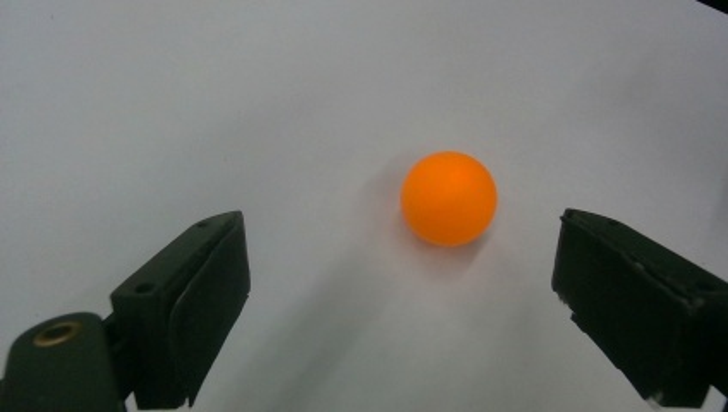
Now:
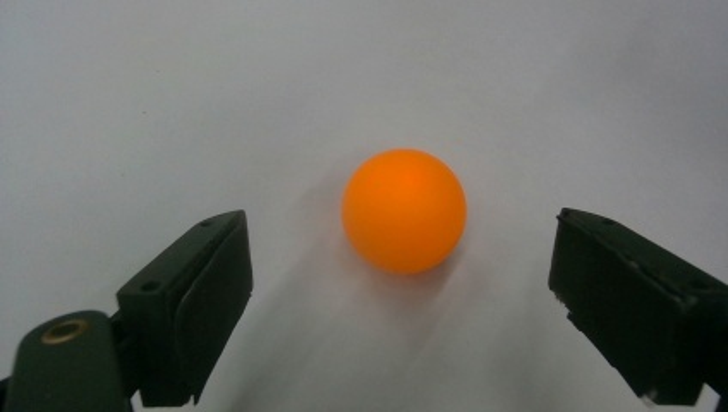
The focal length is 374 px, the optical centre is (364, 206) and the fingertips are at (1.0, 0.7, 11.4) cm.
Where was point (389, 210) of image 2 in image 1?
[440, 199]
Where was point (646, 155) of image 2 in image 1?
[645, 168]
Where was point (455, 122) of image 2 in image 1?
[486, 134]
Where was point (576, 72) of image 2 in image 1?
[588, 97]
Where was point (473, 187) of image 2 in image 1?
[498, 189]
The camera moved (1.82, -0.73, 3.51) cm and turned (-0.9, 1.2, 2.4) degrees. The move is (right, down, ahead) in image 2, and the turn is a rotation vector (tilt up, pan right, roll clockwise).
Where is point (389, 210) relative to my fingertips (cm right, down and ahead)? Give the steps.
In image 1: (440, 199)
Lens distortion: small
Corrected for the turn = (440, 199) rotated by (0.9, -1.2, -2.4) degrees = (431, 190)
Shift in x = 431 - 389 = 42 px
Pixels from centre = 431 - 364 = 67 px
Depth = (focal length * move right - pixels from centre * move ahead) / shift = (374 * 1.82 - 67 * 3.51) / 42 = (680.68 - 235.17) / 42 = 445.51 / 42 = 10.6 cm
Right of the camera = (x - centre x) * depth / focal length = (389 - 364) * 10.6 / 374 = 0.7 cm
Down from the camera = (y - centre y) * depth / focal length = (210 - 206) * 10.6 / 374 = 0.1 cm
From the fingertips = (right, down, depth) - fingertips = (0.7, 0.1, 10.6) - (1.0, 0.7, 11.4) = (-0.3, -0.6, -0.8) cm
Between the fingers? yes
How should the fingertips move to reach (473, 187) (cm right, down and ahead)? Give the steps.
In image 1: (498, 189)
Lens distortion: small
Corrected for the turn = (498, 189) rotated by (0.9, -1.2, -2.4) degrees = (488, 178)
Shift in x = 488 - 473 = 15 px
Pixels from centre = 488 - 364 = 124 px
Depth = (focal length * move right - pixels from centre * move ahead) / shift = (374 * 1.82 - 124 * 3.51) / 15 = (680.68 - 435.24) / 15 = 245.44 / 15 = 16.4 cm
Right of the camera = (x - centre x) * depth / focal length = (473 - 364) * 16.4 / 374 = 4.8 cm
Down from the camera = (y - centre y) * depth / focal length = (187 - 206) * 16.4 / 374 = -0.8 cm
From the fingertips = (right, down, depth) - fingertips = (4.8, -0.8, 16.4) - (1.0, 0.7, 11.4) = (3.8, -1.5, 5.0) cm
Between the fingers? no
